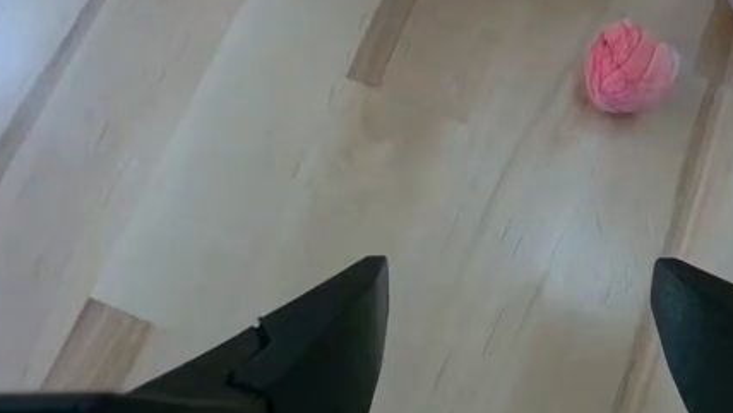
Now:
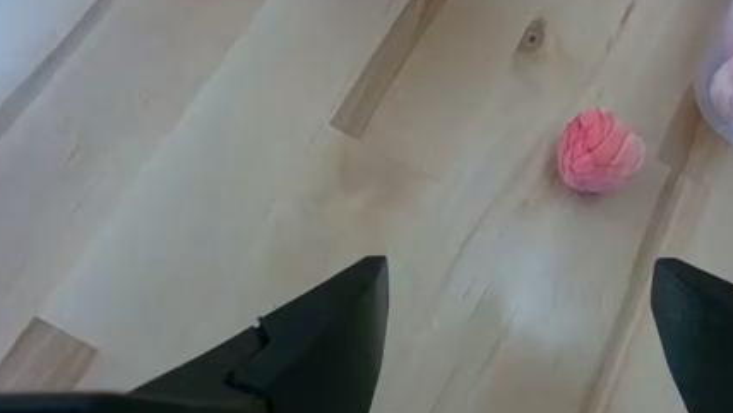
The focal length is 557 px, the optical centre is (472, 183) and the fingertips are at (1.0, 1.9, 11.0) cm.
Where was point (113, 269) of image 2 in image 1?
[155, 246]
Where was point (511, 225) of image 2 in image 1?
[544, 157]
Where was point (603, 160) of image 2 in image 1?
[633, 75]
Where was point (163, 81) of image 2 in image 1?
[176, 53]
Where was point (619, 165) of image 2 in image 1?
[651, 78]
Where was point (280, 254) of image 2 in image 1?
[313, 214]
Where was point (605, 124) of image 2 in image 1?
[632, 37]
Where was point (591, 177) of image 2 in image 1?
[623, 95]
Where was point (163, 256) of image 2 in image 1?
[200, 228]
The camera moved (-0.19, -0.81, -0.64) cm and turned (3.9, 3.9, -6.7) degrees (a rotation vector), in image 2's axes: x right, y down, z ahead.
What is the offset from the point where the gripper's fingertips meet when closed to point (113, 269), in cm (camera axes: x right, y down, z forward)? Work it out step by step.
Same point in image 1: (155, 246)
Lens distortion: small
Corrected for the turn = (155, 246) rotated by (-3.9, -3.9, 6.7) degrees = (92, 246)
Shift in y = 246 - 269 = -23 px
Pixels from centre = 246 - 183 = 63 px
Depth = (focal length * move down - pixels from centre * move ahead) / shift = (557 * (-0.81) - 63 * (-0.64)) / (-23) = (-451.17 - (-40.32)) / (-23) = -410.85 / (-23) = 17.9 cm
Right of the camera: about -11.7 cm
Down from the camera: about 2.8 cm
From the fingertips = (right, down, depth) - fingertips = (-11.7, 2.8, 17.9) - (1.0, 1.9, 11.0) = (-12.7, 0.9, 6.9) cm
Would closing now pinch that exact spot? no
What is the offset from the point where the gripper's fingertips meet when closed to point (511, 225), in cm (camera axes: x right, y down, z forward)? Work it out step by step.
Same point in image 1: (544, 157)
Lens distortion: small
Corrected for the turn = (544, 157) rotated by (-3.9, -3.9, 6.7) degrees = (506, 201)
Shift in y = 201 - 225 = -24 px
Pixels from centre = 201 - 183 = 18 px
Depth = (focal length * move down - pixels from centre * move ahead) / shift = (557 * (-0.81) - 18 * (-0.64)) / (-24) = (-451.17 - (-11.52)) / (-24) = -439.65 / (-24) = 18.3 cm
Right of the camera = (x - centre x) * depth / focal length = (511 - 472) * 18.3 / 557 = 1.3 cm
Down from the camera = (y - centre y) * depth / focal length = (225 - 183) * 18.3 / 557 = 1.4 cm
From the fingertips = (right, down, depth) - fingertips = (1.3, 1.4, 18.3) - (1.0, 1.9, 11.0) = (0.3, -0.5, 7.3) cm
Would closing now pinch that exact spot? no
